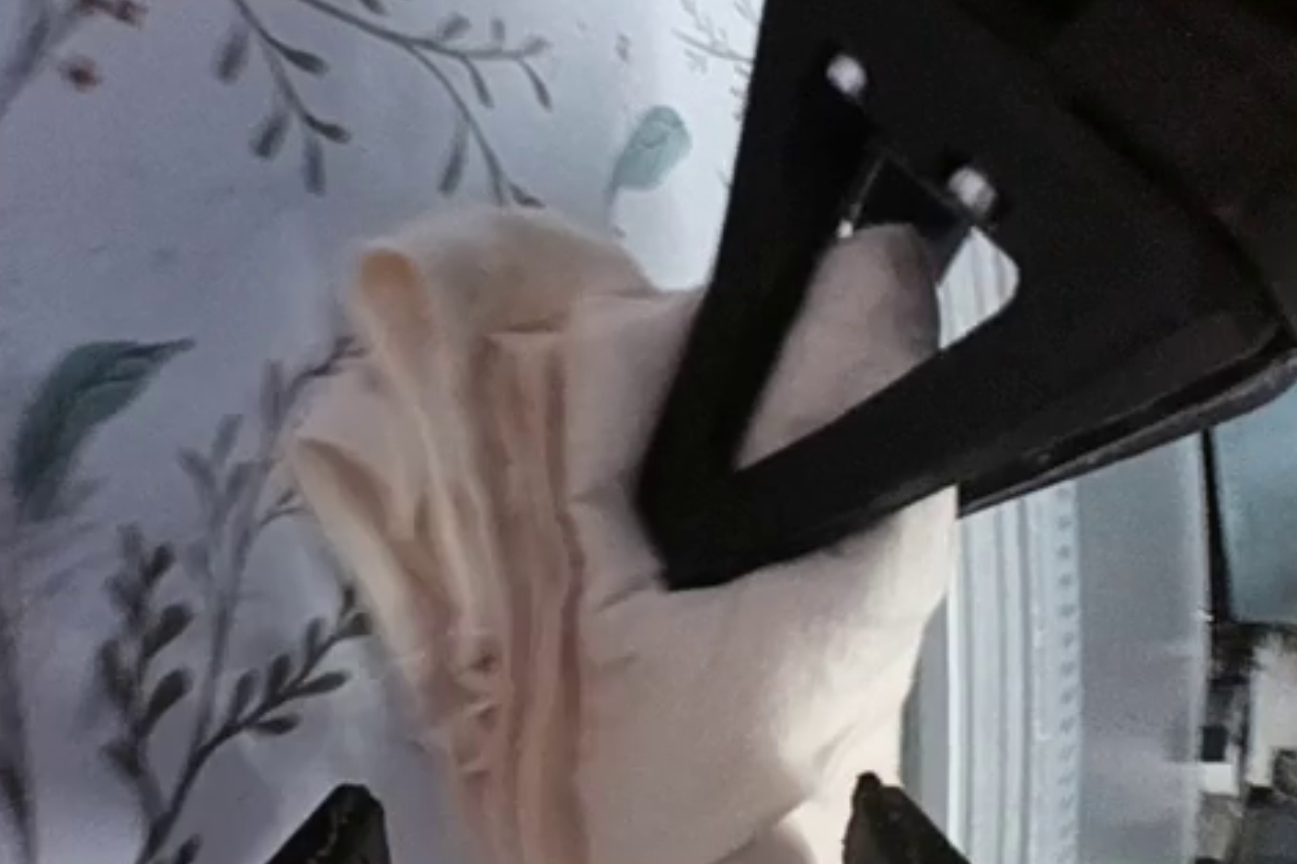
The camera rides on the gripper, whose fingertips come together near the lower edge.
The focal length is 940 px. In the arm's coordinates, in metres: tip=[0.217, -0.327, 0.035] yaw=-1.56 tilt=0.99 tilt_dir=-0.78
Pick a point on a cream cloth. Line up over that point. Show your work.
Cream cloth: pixel (652, 749)
Going straight down, the gripper lands at: (435, 776)
Gap right in the picture ~ 0.011 m
Gap up in the picture ~ 0.008 m
Picture right, in the arm's axes = (cos(yaw), sin(yaw)) = (cos(-1.56), sin(-1.56)) = (0.011, -1.000)
Picture up, in the arm's axes = (-sin(yaw), cos(yaw)) = (1.000, 0.011)
Move = gap right * picture right + gap up * picture up = 0.011 * (0.011, -1.000) + 0.008 * (1.000, 0.011) = (0.008, -0.011) m
Goal = tip + move = (0.217, -0.327) + (0.008, -0.011) = (0.225, -0.338) m
Distance to move = sqrt(0.008**2 + (-0.011)**2) = 0.014 m
Lined up before the move (within 0.02 m)? 0.014 < 0.02, so yes
